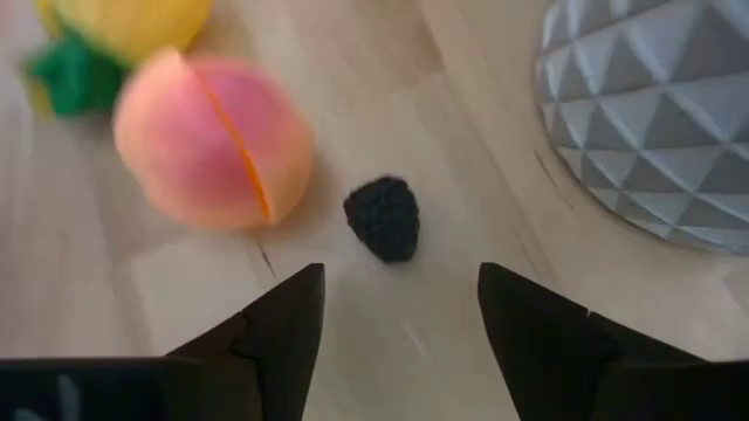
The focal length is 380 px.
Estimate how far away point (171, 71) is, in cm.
9.9
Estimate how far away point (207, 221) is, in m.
0.113
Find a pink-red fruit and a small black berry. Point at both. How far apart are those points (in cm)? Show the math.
Pink-red fruit: pixel (217, 139), depth ≈ 10.0 cm
Small black berry: pixel (383, 219), depth ≈ 11.6 cm
Offset across the image ≈ 4.9 cm
Depth offset = 11.6 - 10.0 = 1.6 cm
Distance = sqrt(offset across the image^2 + depth offset^2) = sqrt(4.9^2 + 1.6^2) = 5.2 cm
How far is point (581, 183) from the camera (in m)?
0.131
